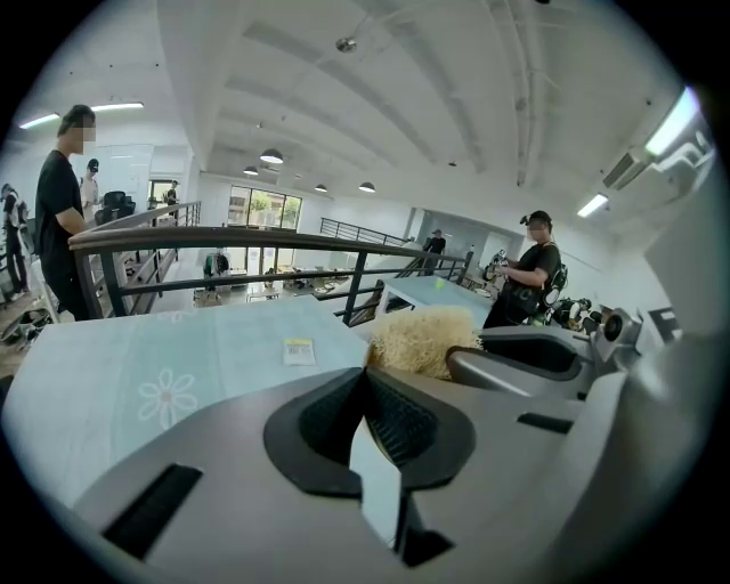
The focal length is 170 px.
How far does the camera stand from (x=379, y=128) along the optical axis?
3.275 m

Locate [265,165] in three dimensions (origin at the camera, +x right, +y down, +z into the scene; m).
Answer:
(-3.185, -3.967, 4.535)

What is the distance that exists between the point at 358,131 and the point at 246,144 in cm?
342.8

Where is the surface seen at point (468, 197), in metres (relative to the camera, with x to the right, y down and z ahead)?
(3.052, -2.558, 4.188)

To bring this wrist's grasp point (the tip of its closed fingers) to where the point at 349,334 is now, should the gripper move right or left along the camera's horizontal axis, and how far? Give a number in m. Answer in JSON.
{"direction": "left", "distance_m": 0.055}

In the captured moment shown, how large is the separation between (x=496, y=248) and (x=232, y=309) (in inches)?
251.06

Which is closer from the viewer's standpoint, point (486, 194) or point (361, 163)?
point (486, 194)

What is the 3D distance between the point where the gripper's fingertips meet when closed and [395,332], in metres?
0.027

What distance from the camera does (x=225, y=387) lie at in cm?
29.9

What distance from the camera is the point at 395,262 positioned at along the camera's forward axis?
4.532 metres

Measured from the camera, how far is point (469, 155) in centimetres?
308.5

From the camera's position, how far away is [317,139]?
3.964m

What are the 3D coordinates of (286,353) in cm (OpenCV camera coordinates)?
(-21.7, 19.3, 45.6)

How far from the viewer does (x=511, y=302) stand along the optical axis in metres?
1.310

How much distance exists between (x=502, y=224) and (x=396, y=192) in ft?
11.348

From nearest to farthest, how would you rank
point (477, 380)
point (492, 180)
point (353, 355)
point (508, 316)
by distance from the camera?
point (477, 380) → point (353, 355) → point (508, 316) → point (492, 180)

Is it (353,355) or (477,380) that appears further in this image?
(353,355)

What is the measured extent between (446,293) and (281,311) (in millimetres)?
1393

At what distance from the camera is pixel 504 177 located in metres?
3.365

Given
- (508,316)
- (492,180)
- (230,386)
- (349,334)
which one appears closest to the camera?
(230,386)

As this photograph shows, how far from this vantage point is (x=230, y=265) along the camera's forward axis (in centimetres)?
525.1

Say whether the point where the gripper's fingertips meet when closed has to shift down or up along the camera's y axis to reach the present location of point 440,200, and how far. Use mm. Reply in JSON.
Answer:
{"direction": "up", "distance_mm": 2696}

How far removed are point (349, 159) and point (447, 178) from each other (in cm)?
324.2

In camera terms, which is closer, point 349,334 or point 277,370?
point 277,370

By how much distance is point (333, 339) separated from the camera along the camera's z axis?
22.63 inches

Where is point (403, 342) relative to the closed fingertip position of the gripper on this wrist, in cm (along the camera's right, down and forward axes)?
(2.0, -1.5, 0.2)

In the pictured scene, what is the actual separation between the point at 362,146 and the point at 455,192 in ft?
10.008
